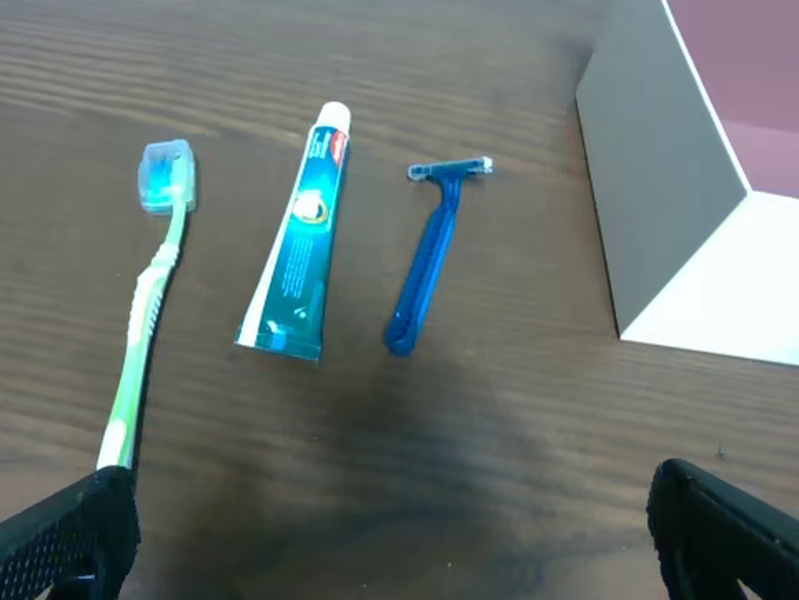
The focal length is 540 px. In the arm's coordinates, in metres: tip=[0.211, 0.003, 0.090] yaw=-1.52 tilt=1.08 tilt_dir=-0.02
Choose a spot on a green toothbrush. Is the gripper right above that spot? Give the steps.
Green toothbrush: pixel (167, 167)
Where the gripper would land: (337, 582)
Offset right in the image: about -0.091 m
Offset up in the image: about 0.172 m
Image right, in the arm's axes = (cos(yaw), sin(yaw)) = (cos(-1.52), sin(-1.52)) = (0.051, -0.999)
Image up, in the arm's axes = (-sin(yaw), cos(yaw)) = (0.999, 0.051)
Move = offset right * image right + offset up * image up = -0.091 * (0.051, -0.999) + 0.172 * (0.999, 0.051) = (0.167, 0.100) m
Target = tip + move = (0.211, 0.003) + (0.167, 0.100) = (0.378, 0.103) m
Length of the move = sqrt(0.167^2 + 0.100^2) = 0.195 m
Lined up (within 0.02 m)? 0.195 >= 0.02, so no
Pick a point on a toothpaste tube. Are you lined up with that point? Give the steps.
Toothpaste tube: pixel (282, 327)
Where the gripper would land: (337, 582)
Offset right in the image: about -0.028 m
Offset up in the image: about 0.091 m
Image right, in the arm's axes = (cos(yaw), sin(yaw)) = (cos(-1.52), sin(-1.52)) = (0.051, -0.999)
Image up, in the arm's axes = (-sin(yaw), cos(yaw)) = (0.999, 0.051)
Move = offset right * image right + offset up * image up = -0.028 * (0.051, -0.999) + 0.091 * (0.999, 0.051) = (0.089, 0.033) m
Target = tip + move = (0.211, 0.003) + (0.089, 0.033) = (0.300, 0.036) m
Length of the move = sqrt(0.089^2 + 0.033^2) = 0.095 m
Lined up (within 0.02 m)? 0.095 >= 0.02, so no
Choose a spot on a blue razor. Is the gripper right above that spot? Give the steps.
Blue razor: pixel (443, 174)
Where the gripper would land: (337, 582)
Offset right in the image: about 0.045 m
Offset up in the image: about 0.193 m
Image right, in the arm's axes = (cos(yaw), sin(yaw)) = (cos(-1.52), sin(-1.52)) = (0.051, -0.999)
Image up, in the arm's axes = (-sin(yaw), cos(yaw)) = (0.999, 0.051)
Move = offset right * image right + offset up * image up = 0.045 * (0.051, -0.999) + 0.193 * (0.999, 0.051) = (0.195, -0.035) m
Target = tip + move = (0.211, 0.003) + (0.195, -0.035) = (0.406, -0.032) m
Length of the move = sqrt(0.195^2 + (-0.035)^2) = 0.198 m
Lined up (within 0.02 m)? 0.198 >= 0.02, so no
